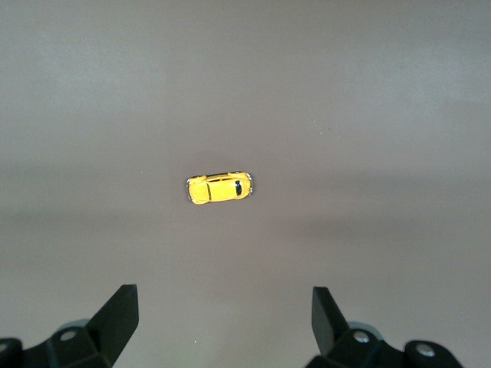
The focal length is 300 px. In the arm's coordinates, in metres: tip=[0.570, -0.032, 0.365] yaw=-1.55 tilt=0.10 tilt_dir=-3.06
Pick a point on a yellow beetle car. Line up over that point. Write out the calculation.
Yellow beetle car: pixel (227, 185)
Spot straight below the gripper: (237, 178)
Gap right in the picture: about -0.017 m
Gap up in the picture: about -0.012 m
Picture right, in the arm's axes = (cos(yaw), sin(yaw)) = (cos(-1.55), sin(-1.55)) = (0.021, -1.000)
Picture up, in the arm's axes = (-sin(yaw), cos(yaw)) = (1.000, 0.021)
Move = gap right * picture right + gap up * picture up = -0.017 * (0.021, -1.000) + (-0.012) * (1.000, 0.021) = (-0.012, 0.017) m
New position = tip + move = (0.570, -0.032) + (-0.012, 0.017) = (0.558, -0.015) m
Distance to move = sqrt((-0.012)^2 + 0.017^2) = 0.021 m
Lined up before the move (within 0.02 m)? 0.021 >= 0.02, so no
